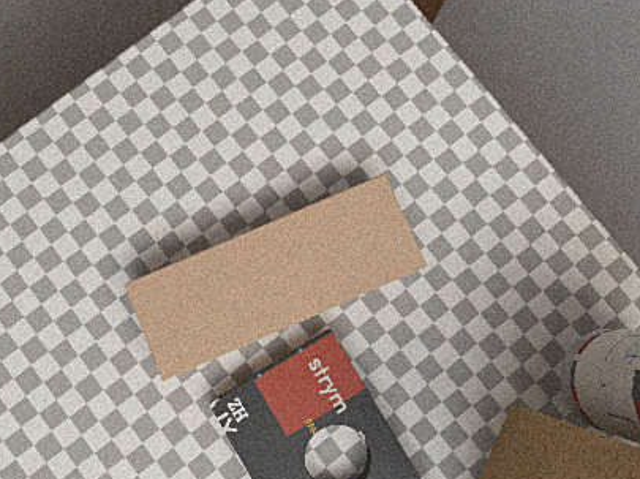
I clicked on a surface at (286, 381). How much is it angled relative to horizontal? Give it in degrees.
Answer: 0
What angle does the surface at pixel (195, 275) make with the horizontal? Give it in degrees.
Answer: 0
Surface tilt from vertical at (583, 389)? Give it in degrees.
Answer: 0
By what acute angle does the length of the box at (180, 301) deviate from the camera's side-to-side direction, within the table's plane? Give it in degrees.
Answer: 24
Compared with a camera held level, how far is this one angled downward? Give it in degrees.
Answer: 83
